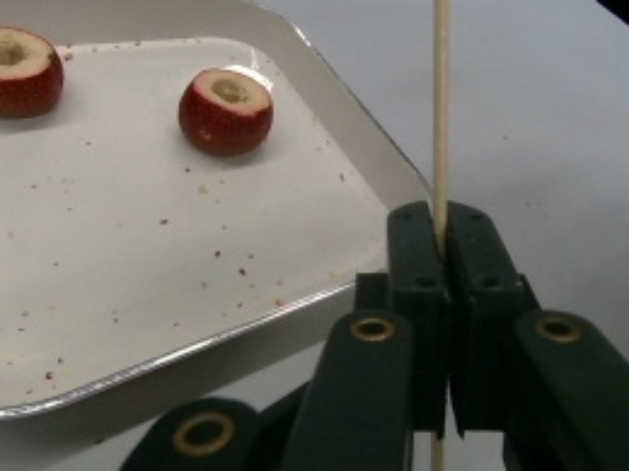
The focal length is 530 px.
depth of the surface at (465, 179) = 22 cm
camera-to-tray at (351, 109) distance = 20 cm
the surface at (206, 262) camera range = 16 cm
depth at the surface at (160, 334) = 14 cm
distance the tray at (351, 109) to the surface at (175, 8) = 9 cm
depth order the surface at (301, 230) vs the surface at (124, 392) - farther = the surface at (301, 230)
